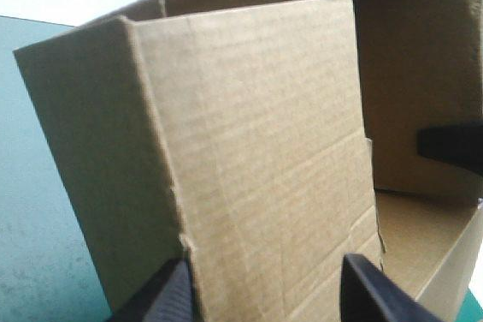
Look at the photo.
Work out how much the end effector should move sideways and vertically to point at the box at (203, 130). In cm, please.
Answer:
1.8 cm to the left and 4.2 cm up
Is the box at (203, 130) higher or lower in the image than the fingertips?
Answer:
Higher
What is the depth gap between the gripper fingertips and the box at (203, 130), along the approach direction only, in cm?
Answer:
Approximately 1.5 cm
